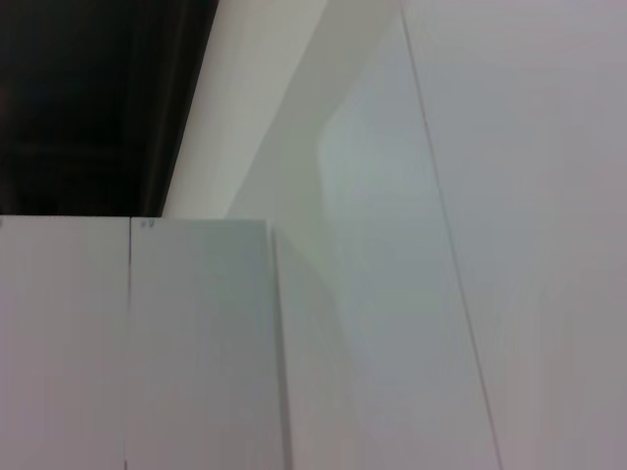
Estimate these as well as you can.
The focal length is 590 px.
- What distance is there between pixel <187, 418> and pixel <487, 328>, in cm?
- 79.4 cm.
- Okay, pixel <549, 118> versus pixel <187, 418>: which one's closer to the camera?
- Pixel <549, 118>.
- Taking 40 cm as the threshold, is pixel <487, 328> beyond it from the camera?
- Yep.
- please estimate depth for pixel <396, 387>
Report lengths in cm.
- 82.5 cm.
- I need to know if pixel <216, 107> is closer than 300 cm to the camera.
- Yep.
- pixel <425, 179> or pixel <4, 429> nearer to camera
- Pixel <425, 179>.
